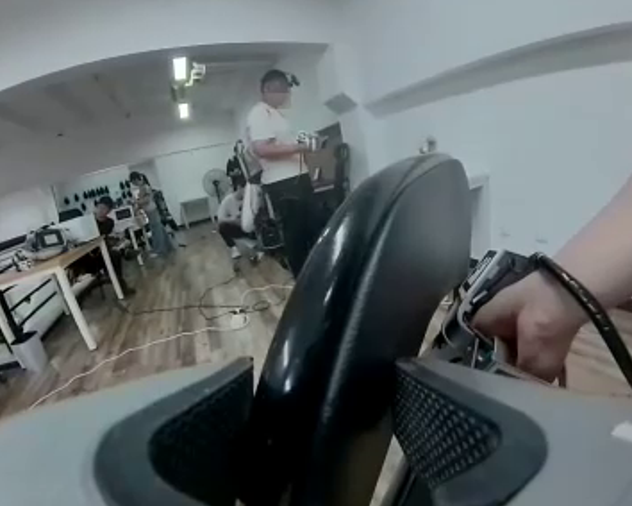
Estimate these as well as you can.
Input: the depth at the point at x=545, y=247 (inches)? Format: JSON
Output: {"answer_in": 57.1}
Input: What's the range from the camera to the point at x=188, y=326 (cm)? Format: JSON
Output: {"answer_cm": 206.0}
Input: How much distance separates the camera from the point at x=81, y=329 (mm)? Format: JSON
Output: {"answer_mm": 1770}
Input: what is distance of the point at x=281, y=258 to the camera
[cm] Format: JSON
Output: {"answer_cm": 329.5}
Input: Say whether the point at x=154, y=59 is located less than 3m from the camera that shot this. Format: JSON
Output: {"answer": true}
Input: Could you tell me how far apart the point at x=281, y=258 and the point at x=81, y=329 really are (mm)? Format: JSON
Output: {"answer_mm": 2197}
